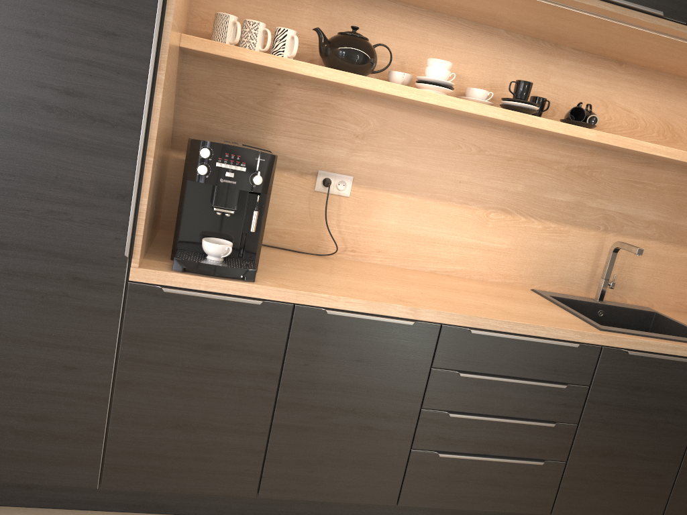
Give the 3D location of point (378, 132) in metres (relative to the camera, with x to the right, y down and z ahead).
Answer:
(0.14, -0.50, 2.38)

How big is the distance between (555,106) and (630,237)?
72 cm

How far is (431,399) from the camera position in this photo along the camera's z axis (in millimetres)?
2038

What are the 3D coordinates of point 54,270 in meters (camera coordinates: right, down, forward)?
(-0.83, 0.04, 1.70)

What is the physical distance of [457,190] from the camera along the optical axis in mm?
2504

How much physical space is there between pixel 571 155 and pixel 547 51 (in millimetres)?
449

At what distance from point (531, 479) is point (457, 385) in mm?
509

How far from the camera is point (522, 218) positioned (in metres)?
2.59

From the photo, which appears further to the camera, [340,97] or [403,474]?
[340,97]

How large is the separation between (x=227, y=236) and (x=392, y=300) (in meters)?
0.58

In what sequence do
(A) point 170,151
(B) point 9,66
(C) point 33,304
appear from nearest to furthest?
(B) point 9,66 → (C) point 33,304 → (A) point 170,151

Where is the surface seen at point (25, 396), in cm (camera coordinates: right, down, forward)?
(-94, 41, 177)

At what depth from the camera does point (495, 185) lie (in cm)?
253

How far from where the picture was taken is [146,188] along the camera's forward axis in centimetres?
169

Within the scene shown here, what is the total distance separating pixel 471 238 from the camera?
2.57 metres

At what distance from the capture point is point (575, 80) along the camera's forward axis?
2.49 metres

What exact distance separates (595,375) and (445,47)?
1.37m

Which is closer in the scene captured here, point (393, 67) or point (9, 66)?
point (9, 66)

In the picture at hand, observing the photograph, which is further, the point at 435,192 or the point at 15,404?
the point at 435,192

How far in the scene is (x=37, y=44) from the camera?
1554 mm

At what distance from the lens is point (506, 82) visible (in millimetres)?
2434

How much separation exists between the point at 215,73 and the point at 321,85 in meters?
0.40

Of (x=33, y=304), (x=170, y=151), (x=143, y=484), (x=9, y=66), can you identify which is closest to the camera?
(x=9, y=66)
